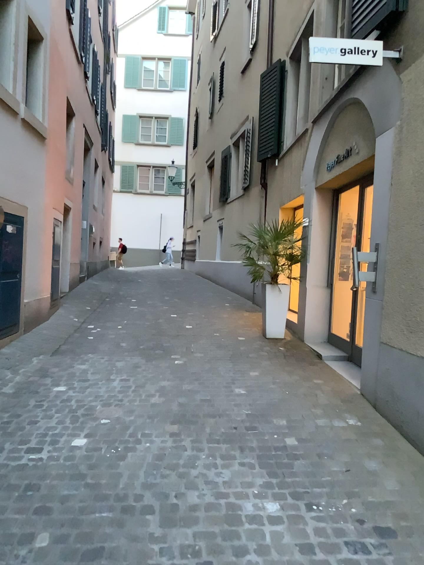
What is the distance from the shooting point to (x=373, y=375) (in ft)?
12.2

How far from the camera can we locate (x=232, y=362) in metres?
4.73

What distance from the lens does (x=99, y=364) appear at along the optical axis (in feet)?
14.7

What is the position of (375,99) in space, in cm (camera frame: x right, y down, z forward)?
(144, -156, 413)

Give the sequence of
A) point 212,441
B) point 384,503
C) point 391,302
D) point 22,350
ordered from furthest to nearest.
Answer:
point 22,350, point 391,302, point 212,441, point 384,503

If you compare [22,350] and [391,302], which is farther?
[22,350]

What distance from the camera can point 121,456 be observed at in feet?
8.90

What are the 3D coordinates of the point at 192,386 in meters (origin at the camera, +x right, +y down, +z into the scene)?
(-0.16, 0.93, 3.97)

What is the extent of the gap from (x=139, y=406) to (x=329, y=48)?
306 centimetres

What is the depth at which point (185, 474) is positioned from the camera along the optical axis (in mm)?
2551

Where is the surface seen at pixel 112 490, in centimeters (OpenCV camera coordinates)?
(-50, 108, 237)

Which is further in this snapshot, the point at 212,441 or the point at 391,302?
the point at 391,302

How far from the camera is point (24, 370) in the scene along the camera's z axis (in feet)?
13.8

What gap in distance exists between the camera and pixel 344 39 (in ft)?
12.0

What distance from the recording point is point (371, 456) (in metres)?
2.84

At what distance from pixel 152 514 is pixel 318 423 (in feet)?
4.94

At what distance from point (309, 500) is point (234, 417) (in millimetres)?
1072

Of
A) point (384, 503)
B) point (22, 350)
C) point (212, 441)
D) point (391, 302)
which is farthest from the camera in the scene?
point (22, 350)

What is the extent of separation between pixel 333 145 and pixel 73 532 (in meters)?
4.24

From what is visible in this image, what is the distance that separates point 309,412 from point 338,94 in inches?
121

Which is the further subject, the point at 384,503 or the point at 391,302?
the point at 391,302

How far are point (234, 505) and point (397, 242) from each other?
225 cm

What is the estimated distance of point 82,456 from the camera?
2689 mm
